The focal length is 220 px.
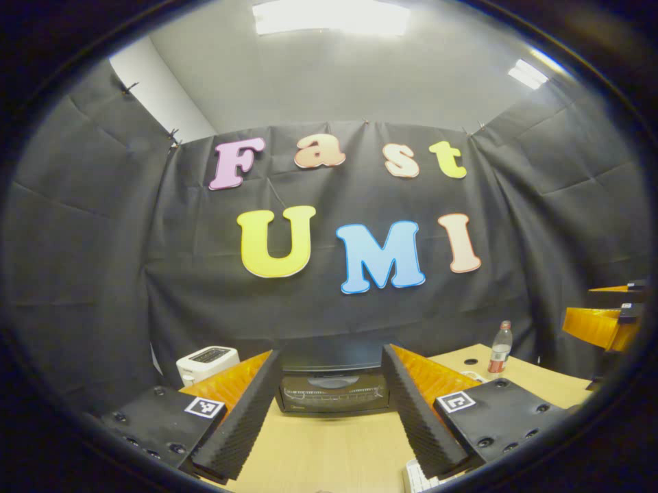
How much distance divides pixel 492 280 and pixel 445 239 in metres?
0.35

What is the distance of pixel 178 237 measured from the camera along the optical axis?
35.19 inches

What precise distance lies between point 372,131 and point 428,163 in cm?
41.8

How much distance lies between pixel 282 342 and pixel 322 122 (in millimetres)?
1443

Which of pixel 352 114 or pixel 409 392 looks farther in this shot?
pixel 352 114

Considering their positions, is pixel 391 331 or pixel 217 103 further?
pixel 217 103

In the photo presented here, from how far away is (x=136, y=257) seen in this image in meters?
0.73

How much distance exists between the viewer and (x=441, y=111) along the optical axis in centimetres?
158.5

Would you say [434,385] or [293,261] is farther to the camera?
[293,261]

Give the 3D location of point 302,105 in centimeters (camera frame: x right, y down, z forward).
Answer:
(-25.9, -165.1, 179.9)

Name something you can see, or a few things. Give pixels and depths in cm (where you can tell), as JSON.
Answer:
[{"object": "toaster", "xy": [207, 361], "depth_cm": 49.4}, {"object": "bottle", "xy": [501, 348]}, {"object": "electric oven", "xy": [334, 392], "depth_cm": 42.4}]

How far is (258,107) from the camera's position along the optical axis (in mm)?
1798

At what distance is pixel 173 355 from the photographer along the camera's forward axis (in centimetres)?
73.5

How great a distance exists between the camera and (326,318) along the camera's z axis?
0.84m

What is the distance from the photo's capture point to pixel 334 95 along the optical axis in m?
1.66

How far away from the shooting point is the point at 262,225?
37.01 inches

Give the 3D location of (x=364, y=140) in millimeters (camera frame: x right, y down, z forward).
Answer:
(212, -712, 1150)

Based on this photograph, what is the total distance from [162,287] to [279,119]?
218.3 cm
